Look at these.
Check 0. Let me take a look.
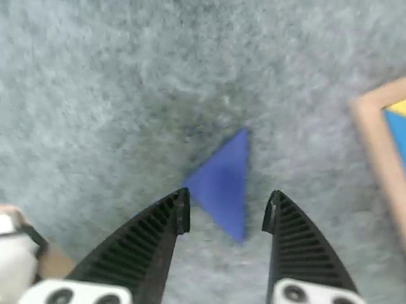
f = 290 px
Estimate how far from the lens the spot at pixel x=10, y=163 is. 0.185 metres
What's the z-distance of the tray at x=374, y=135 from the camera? 0.164 metres
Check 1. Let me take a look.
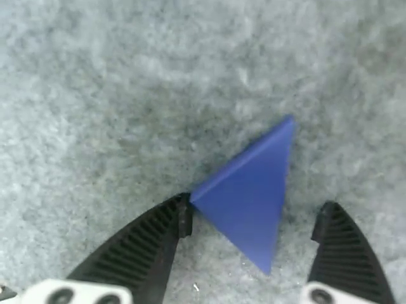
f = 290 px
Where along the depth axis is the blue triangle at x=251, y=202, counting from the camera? 0.116 metres
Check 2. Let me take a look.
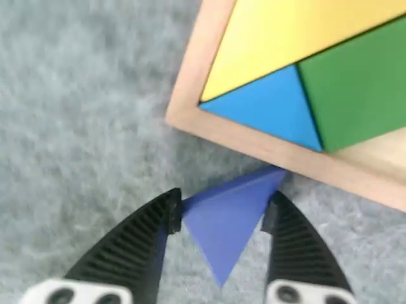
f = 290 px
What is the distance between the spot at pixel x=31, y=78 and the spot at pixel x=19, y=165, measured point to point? 0.044 metres
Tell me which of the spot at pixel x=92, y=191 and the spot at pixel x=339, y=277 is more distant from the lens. The spot at pixel x=92, y=191
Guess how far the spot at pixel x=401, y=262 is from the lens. 0.139 metres
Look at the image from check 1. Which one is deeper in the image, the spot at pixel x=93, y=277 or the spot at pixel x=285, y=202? The spot at pixel x=285, y=202
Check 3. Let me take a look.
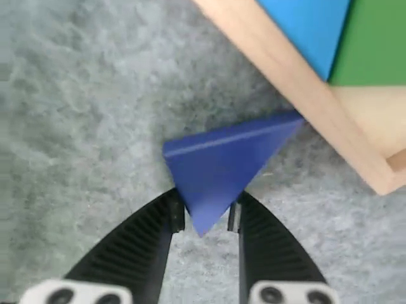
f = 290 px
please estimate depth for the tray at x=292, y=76 0.089 metres
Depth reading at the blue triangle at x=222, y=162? 0.107 metres
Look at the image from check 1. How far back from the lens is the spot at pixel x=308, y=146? 0.114 metres
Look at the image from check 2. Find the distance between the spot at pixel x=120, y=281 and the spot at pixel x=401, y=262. 0.135 metres
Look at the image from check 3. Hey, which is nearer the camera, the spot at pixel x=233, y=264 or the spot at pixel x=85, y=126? The spot at pixel x=85, y=126
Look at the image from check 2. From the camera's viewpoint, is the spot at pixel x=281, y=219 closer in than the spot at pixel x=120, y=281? No
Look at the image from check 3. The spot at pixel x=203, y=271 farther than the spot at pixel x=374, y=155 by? 0.063 metres
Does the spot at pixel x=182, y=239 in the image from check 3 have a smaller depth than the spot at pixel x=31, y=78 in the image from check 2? No
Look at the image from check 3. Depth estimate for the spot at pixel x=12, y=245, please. 0.150 metres
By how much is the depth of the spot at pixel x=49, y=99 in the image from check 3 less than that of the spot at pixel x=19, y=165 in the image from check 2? 0.036 metres
